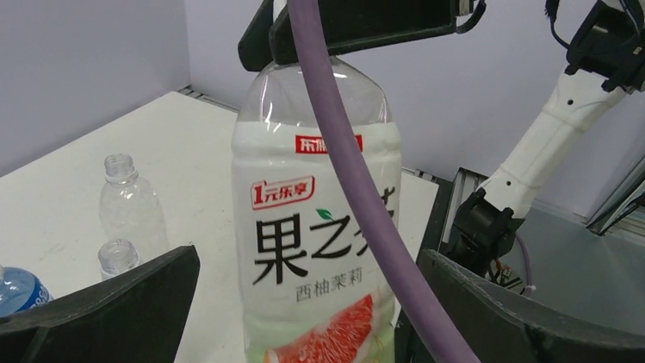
After rotating the frame by 180°, which direction from the labelled bottle at (318, 299), right or left, would you look to find the blue label at (39, 289)?
Right.
Is `depth(the labelled bottle at (318, 299)) - depth(the blue label at (39, 289))` negative or positive?
Negative.
Swiping the blue label at (39, 289) away from the gripper: right or left, from the camera's view?
Left.
